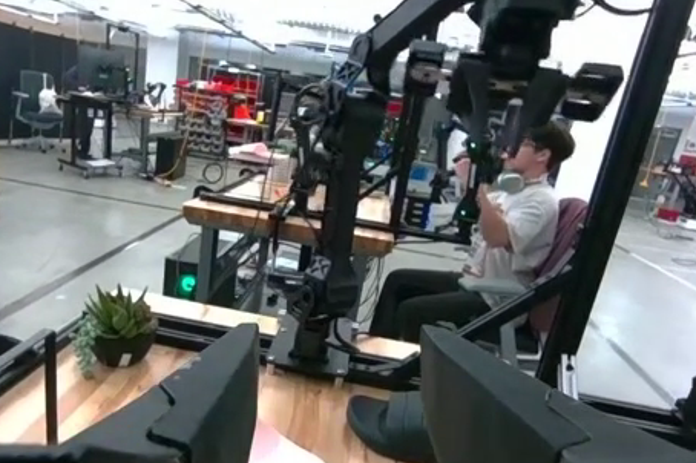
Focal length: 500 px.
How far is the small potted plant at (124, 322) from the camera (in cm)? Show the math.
Real span ≈ 11.9 cm
Endpoints: (74, 337), (152, 315)
Apparent span = √((152 - 74)² + (337 - 315)²) = 81 px
Depth = focal length · real span / apparent span = 500 · 11.9 / 81 = 73.5 cm
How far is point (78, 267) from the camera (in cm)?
343.7
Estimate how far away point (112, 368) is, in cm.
73.1
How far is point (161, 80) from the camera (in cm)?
533.8
